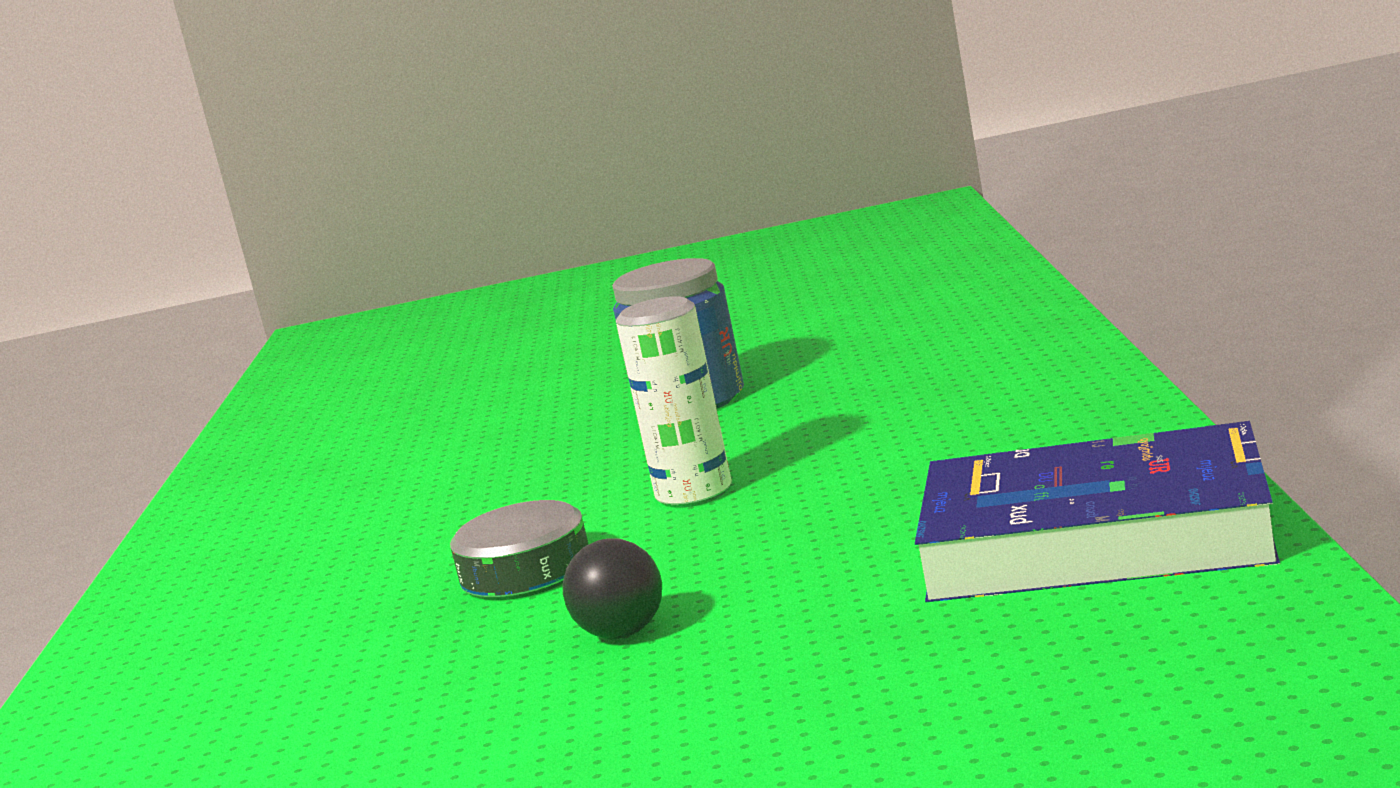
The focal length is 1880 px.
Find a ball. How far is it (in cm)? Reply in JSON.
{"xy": [612, 588], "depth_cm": 103.9}
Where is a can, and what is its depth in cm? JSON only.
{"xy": [518, 549], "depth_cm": 114.8}
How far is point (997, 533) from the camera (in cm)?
101.2
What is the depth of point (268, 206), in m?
2.033
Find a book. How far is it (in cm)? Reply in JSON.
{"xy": [1095, 513], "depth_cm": 101.1}
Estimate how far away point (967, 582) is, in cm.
102.5
